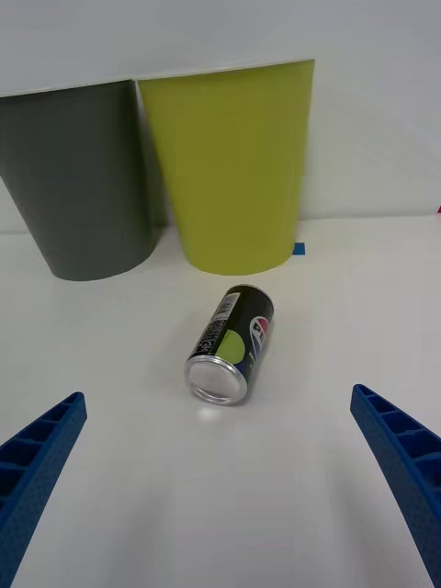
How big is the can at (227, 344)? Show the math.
True span ≈ 11.3 cm
Opposite edges: (208, 400), (248, 285)
Span in pixels = √((248 − 208)² + (400 − 285)²) = 122 px
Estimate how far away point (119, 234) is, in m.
0.478
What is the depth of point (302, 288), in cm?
42.8
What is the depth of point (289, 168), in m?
0.408
